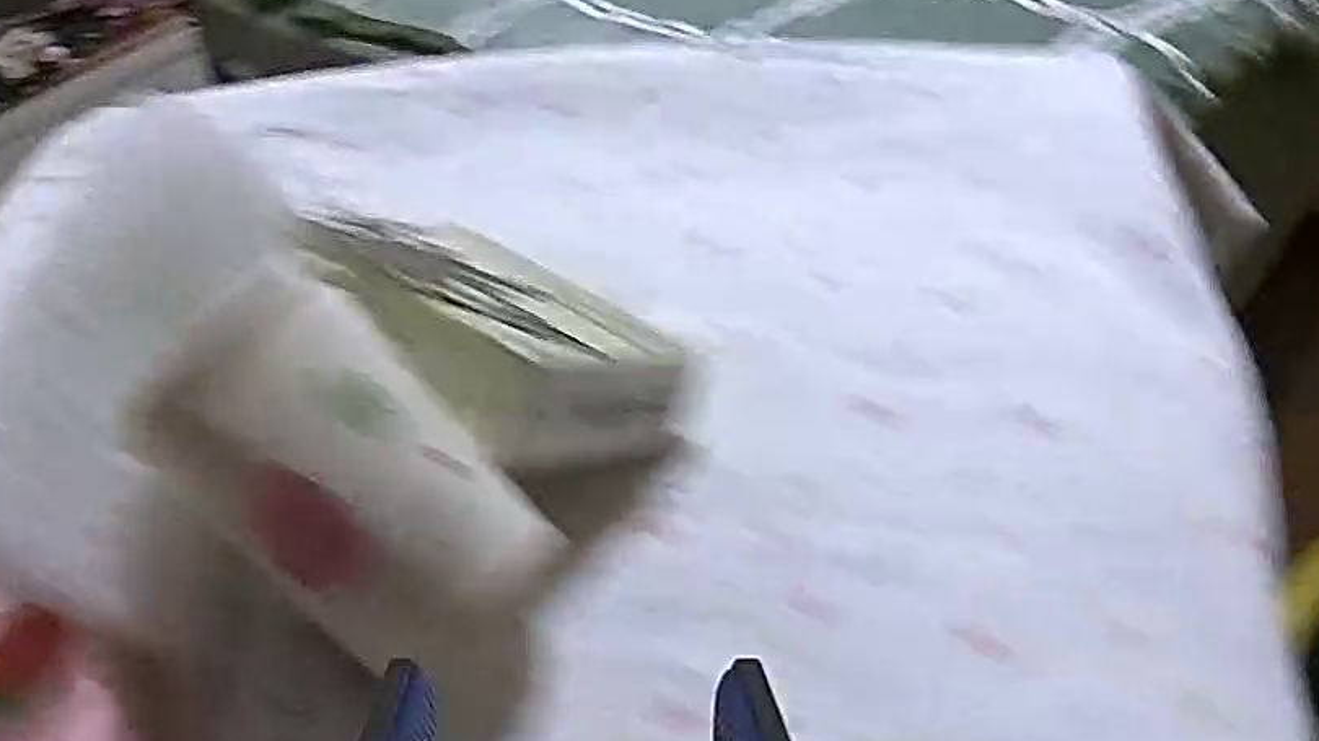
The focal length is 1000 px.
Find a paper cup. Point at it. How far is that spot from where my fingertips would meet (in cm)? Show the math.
Where the fingertips would meet: at (580, 720), depth: about 12.9 cm
Paper cup: at (321, 455), depth: about 20.8 cm
Ahead = object depth - fingertip depth = 20.8 - 12.9 = 7.9 cm
Right of the fingertips: about -5.4 cm
Down from the fingertips: about -3.4 cm
Total distance = sqrt(ahead^2 + right^2 + down^2) = sqrt(7.9^2 + (-5.4)^2 + (-3.4)^2) = 10.2 cm
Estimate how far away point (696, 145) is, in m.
0.426
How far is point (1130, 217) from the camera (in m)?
0.333
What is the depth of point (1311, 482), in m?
1.172
